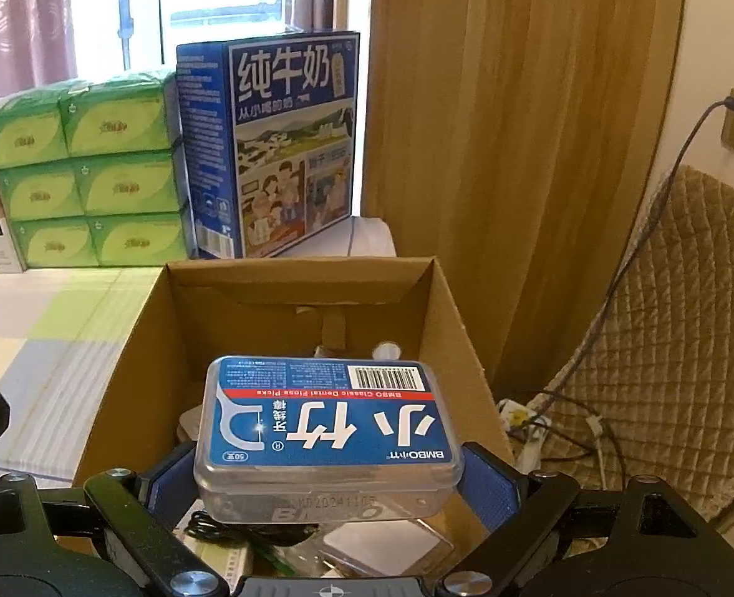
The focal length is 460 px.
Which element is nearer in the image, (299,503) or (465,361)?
(299,503)

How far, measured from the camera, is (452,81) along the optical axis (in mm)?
589

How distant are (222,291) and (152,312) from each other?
0.063 metres

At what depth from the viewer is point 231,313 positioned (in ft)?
1.187

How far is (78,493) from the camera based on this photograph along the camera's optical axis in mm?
78

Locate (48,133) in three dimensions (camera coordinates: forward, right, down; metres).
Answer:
(0.429, -0.363, -0.203)

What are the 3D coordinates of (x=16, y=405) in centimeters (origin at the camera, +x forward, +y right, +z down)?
(35.5, -34.3, 9.9)

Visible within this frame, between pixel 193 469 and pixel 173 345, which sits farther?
pixel 173 345

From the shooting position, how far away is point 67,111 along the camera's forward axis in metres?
0.418

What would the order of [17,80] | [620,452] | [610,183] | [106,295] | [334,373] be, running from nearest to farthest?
[334,373]
[106,295]
[620,452]
[610,183]
[17,80]

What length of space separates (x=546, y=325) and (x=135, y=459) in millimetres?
791

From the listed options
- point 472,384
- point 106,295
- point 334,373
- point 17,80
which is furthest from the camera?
point 17,80

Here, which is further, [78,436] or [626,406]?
[626,406]

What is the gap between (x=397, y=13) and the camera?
528 mm

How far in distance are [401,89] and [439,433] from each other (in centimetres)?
56.1

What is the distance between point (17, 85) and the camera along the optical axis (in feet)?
3.664

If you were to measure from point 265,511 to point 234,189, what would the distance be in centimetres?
42.8

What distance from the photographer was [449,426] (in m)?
0.135

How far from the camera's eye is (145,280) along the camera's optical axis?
1.756ft

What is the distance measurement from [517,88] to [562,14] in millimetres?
138

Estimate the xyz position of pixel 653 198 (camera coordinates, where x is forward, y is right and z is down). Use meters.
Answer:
(0.617, 0.446, -0.162)

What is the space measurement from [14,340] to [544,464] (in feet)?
2.688

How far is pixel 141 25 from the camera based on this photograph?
1.272 m
